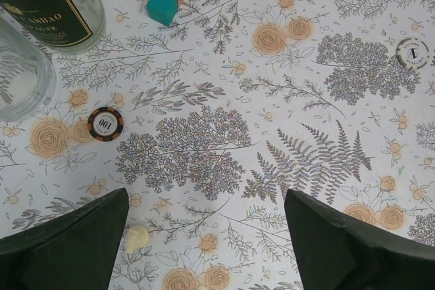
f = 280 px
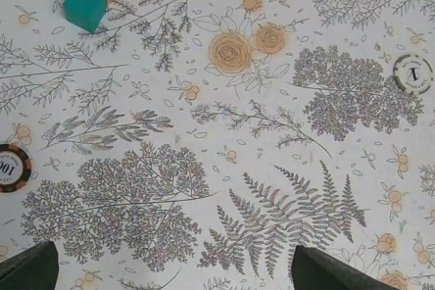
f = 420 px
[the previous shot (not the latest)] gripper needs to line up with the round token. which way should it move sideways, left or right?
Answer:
right
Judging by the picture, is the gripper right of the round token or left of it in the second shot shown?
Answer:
right
